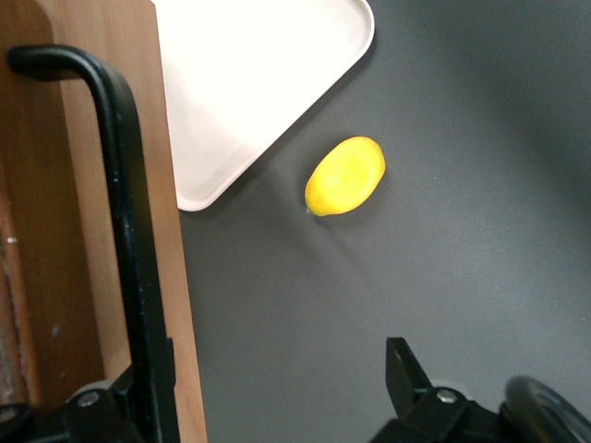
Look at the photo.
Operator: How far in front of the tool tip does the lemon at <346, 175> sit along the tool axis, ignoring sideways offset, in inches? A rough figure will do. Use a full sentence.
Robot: Along where the gripper points, the separation between its tips and the lemon at <346, 175> is 7 in.
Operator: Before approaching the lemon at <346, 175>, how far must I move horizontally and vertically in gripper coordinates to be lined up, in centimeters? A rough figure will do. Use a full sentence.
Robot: The in-plane displacement from the gripper axis to the lemon at <346, 175> amounts to 5 cm right and 7 cm up.
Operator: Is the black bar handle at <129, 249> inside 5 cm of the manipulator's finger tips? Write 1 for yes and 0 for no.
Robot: 0
